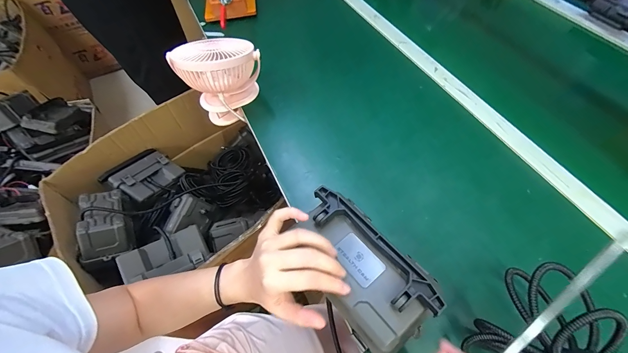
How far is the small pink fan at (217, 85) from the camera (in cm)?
58.3
